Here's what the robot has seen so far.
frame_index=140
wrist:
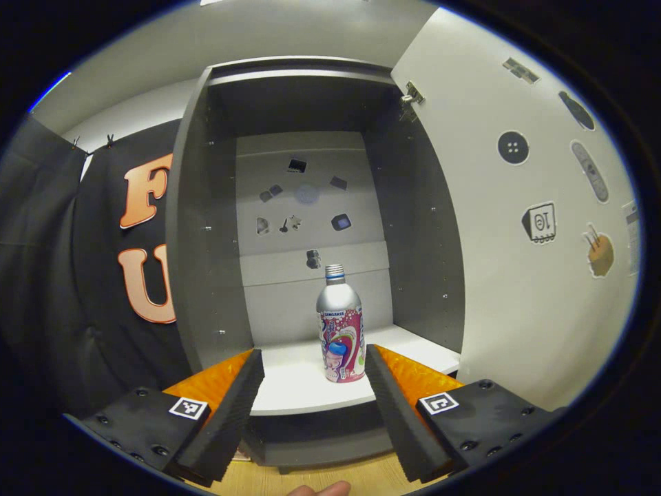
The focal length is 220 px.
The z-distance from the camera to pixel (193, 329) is 18.6 centimeters.
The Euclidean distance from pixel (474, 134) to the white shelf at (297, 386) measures 47.8 centimeters.
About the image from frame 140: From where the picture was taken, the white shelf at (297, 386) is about 27.9 centimeters away.
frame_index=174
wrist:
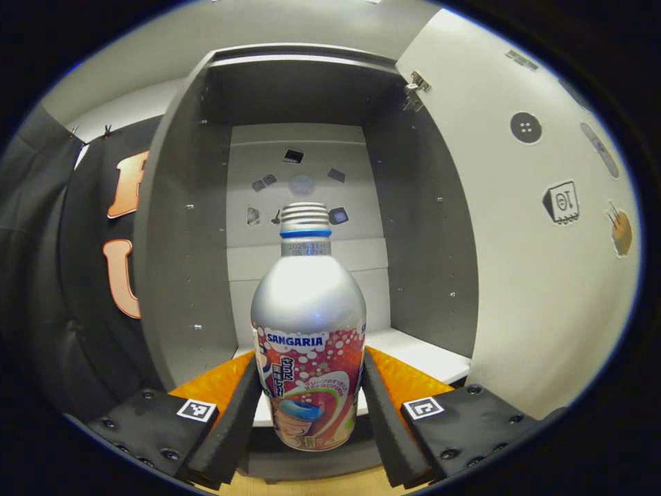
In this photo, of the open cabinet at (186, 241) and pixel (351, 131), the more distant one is pixel (351, 131).
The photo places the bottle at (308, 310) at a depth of 9.2 centimeters.
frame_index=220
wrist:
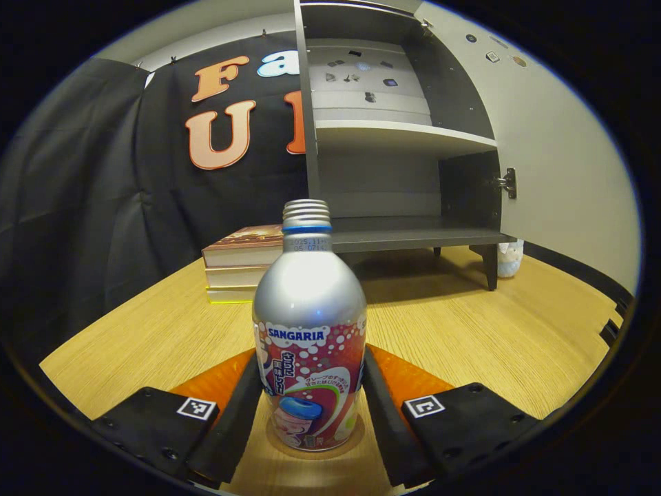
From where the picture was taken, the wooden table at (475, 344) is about 23.3 centimeters away.
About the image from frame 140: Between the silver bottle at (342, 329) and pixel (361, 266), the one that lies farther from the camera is pixel (361, 266).
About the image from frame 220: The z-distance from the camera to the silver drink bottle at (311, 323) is 8.8 centimeters.
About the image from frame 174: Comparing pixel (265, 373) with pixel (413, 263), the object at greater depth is pixel (413, 263).
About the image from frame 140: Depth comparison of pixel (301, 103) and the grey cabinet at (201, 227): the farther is pixel (301, 103).
